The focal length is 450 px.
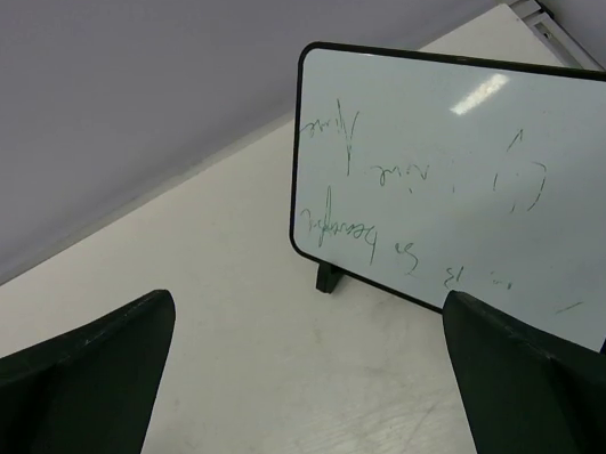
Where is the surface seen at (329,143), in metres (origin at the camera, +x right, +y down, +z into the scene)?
(0.024, -0.077, 0.415)

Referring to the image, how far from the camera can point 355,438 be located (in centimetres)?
40.1

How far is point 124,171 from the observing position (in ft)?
2.159

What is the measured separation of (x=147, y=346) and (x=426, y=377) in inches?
12.92

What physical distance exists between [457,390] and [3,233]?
0.691 meters

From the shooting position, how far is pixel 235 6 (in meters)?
0.497

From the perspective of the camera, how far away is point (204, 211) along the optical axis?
23.48 inches

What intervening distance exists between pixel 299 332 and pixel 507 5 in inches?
17.92

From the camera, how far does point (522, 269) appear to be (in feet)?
1.116

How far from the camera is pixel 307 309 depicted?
47.5 centimetres

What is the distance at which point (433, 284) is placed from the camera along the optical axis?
1.289 ft

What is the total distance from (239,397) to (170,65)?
15.25 inches

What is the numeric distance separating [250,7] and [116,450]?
1.627ft

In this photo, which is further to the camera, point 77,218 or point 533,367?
point 77,218

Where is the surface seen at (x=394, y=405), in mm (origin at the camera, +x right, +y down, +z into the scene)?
(82, 161, 399)

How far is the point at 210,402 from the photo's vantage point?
1.561 feet

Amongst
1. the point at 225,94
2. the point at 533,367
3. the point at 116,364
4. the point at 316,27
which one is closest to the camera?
the point at 533,367

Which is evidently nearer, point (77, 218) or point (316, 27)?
point (316, 27)

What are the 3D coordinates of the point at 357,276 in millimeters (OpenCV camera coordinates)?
(54, 49, 441)

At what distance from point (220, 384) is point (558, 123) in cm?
39.7

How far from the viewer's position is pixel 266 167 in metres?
0.584

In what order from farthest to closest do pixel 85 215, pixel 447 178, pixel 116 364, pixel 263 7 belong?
pixel 85 215 → pixel 263 7 → pixel 447 178 → pixel 116 364

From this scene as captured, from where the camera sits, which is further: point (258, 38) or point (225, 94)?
point (225, 94)
